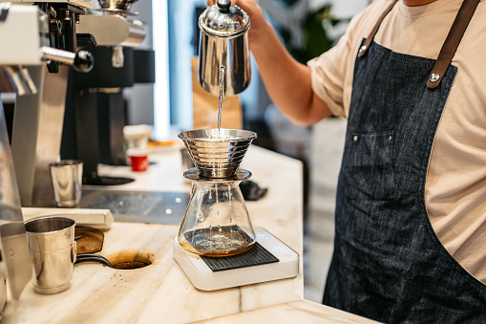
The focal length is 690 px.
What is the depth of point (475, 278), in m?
1.099
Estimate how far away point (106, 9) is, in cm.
124.5
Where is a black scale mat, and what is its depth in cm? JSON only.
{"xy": [242, 259], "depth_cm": 100.5}
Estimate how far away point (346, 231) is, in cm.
129.0
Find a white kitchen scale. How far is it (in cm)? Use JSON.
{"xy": [240, 264], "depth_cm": 98.8}
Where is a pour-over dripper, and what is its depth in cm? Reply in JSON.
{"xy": [217, 150], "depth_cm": 97.3}
